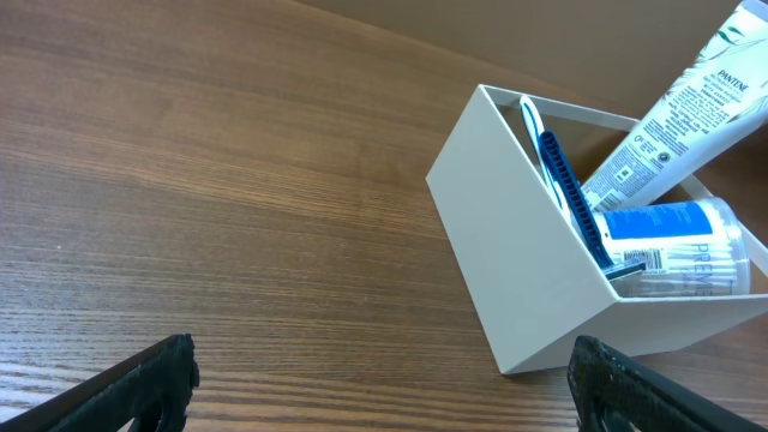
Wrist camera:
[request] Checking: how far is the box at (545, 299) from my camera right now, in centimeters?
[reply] around 22 centimetres
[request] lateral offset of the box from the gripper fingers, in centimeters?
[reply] right 9 centimetres
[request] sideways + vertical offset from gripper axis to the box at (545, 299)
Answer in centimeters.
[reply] right 9 centimetres / down 7 centimetres
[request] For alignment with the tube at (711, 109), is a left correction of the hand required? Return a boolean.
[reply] false
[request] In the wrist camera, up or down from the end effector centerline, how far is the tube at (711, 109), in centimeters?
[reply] up 2 centimetres
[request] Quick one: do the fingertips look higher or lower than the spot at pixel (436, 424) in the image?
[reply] higher
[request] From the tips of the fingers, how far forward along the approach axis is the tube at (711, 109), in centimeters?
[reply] around 21 centimetres
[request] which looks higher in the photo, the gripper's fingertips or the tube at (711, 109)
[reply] the tube at (711, 109)
